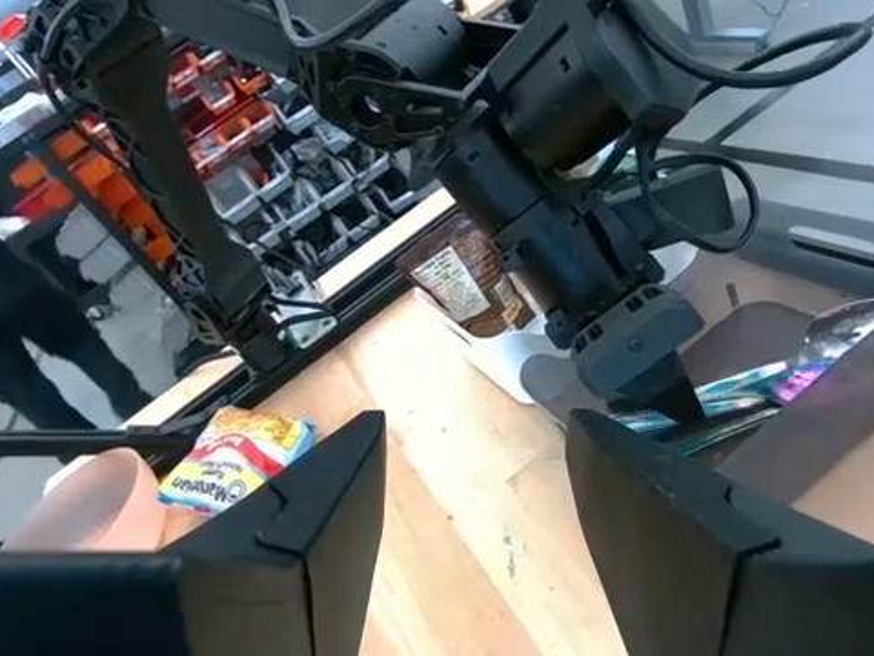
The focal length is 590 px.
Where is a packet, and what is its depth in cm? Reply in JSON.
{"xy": [252, 443], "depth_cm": 53.4}
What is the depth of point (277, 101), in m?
2.052
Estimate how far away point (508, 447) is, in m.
0.434
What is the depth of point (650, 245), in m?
0.305
